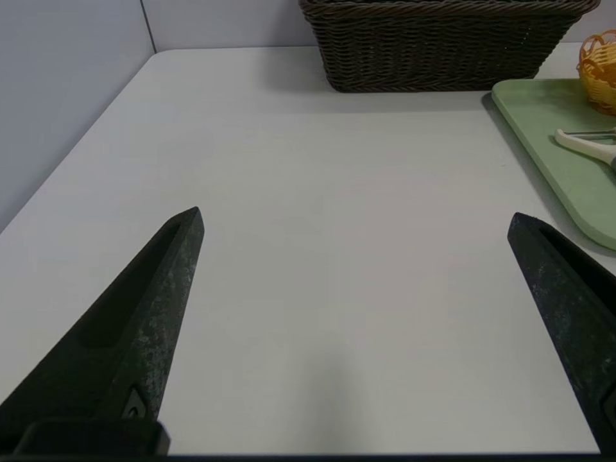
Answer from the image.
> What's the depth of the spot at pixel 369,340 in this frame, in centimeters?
23.2
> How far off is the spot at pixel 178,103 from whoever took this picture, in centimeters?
47.6
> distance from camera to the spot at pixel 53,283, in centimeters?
28.0
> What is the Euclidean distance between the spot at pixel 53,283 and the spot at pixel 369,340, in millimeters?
211
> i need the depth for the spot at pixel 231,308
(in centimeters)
25.5
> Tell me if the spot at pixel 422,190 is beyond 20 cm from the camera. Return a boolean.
true
